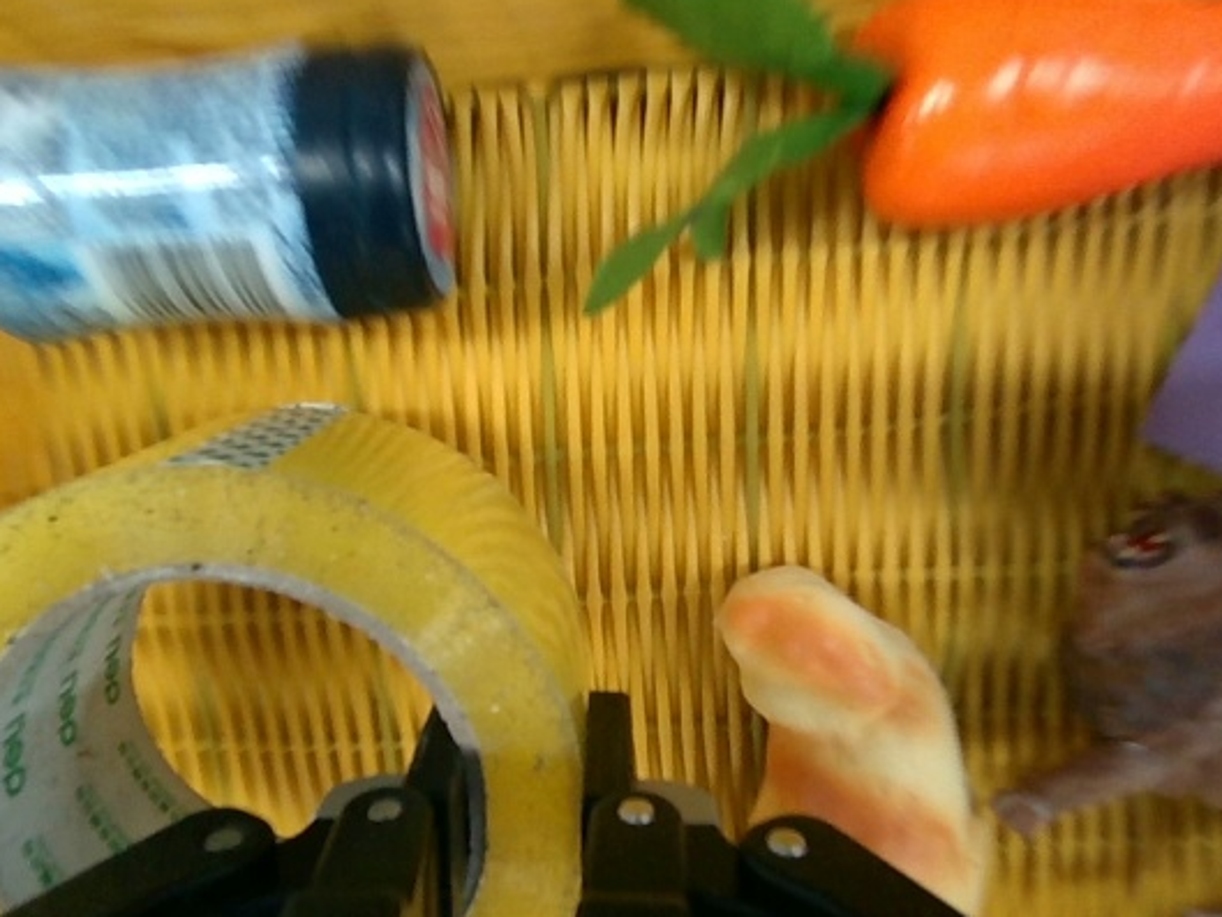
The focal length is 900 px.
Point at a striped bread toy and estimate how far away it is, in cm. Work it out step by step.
Pixel: (846, 721)
Endpoints: (762, 777), (952, 718)
Apparent size = √((952 − 762)² + (777 − 718)²) = 199 px
Physical size ≈ 4.1 cm
Distance from the camera = focal length × physical size / apparent size = 900 × 4.1 / 199 = 18.5 cm
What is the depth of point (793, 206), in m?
0.183
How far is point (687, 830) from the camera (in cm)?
12.2
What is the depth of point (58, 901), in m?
0.100
